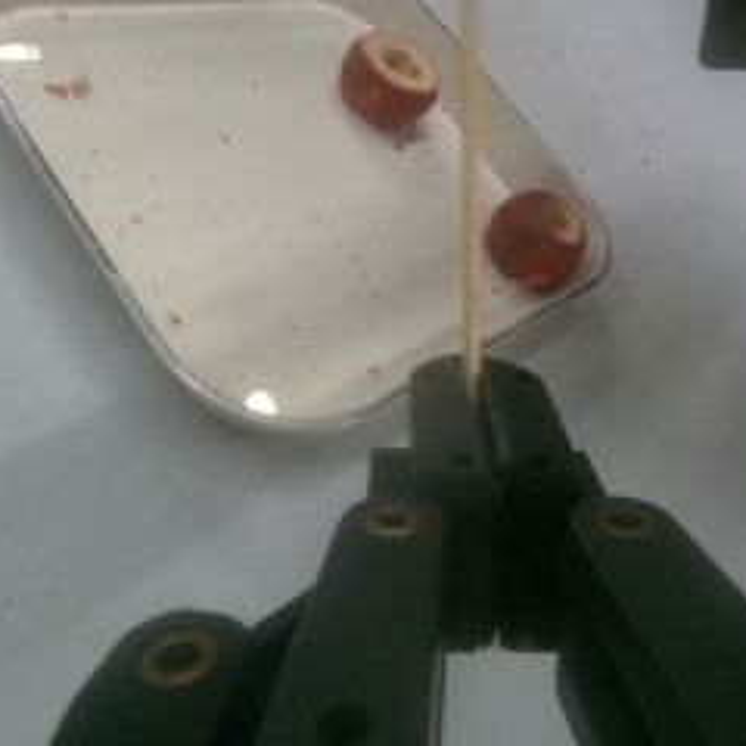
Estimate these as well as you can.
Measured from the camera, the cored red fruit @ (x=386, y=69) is 0.201 m away.
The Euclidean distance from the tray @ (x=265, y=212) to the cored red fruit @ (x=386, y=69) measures 0.063 m.
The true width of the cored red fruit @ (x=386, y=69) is 0.030 m.
